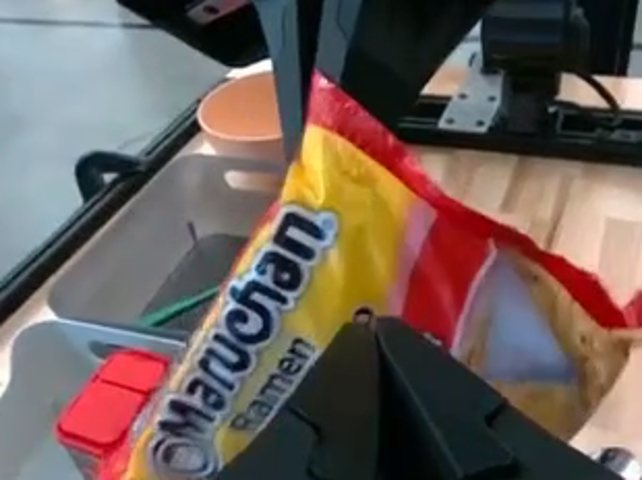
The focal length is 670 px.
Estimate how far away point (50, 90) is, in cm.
329.0
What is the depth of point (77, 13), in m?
4.108
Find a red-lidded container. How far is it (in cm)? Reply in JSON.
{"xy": [98, 421], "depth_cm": 36.3}
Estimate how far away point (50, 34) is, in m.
3.911
